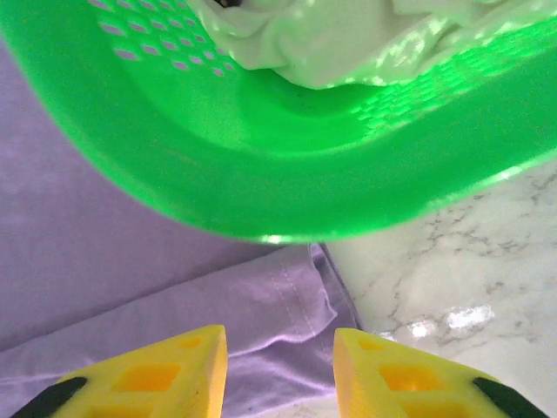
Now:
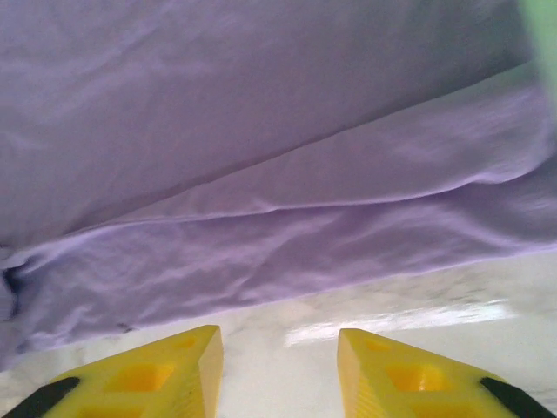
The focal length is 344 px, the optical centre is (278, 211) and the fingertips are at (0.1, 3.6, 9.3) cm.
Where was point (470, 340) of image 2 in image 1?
out of view
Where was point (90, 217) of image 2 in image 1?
out of view
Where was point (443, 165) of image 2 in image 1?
[256, 323]
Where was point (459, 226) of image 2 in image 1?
[282, 373]
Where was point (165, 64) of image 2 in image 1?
out of view
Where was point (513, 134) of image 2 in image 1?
[298, 301]
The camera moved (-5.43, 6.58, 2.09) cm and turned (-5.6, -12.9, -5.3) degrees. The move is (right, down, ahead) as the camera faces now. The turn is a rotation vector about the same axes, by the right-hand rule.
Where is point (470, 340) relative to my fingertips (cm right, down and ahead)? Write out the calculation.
Match in image 1: out of view, so can't triangulate
Depth ≈ 18.5 cm
Right of the camera ≈ 10.5 cm
Down from the camera ≈ 7.0 cm
Offset = (right, down, depth) - fingertips = (10.5, 7.0, 18.5) - (0.1, 3.6, 9.3) = (10.4, 3.4, 9.2) cm
Would the fingertips close on that exact spot? no
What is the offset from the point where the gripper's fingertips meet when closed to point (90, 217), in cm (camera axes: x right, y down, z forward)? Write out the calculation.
Match in image 1: out of view, so can't triangulate
Depth ≈ 28.8 cm
Right of the camera ≈ -15.9 cm
Down from the camera ≈ 0.5 cm
Offset = (right, down, depth) - fingertips = (-15.9, 0.5, 28.8) - (0.1, 3.6, 9.3) = (-16.0, -3.1, 19.5) cm
Would the fingertips close on that exact spot? no
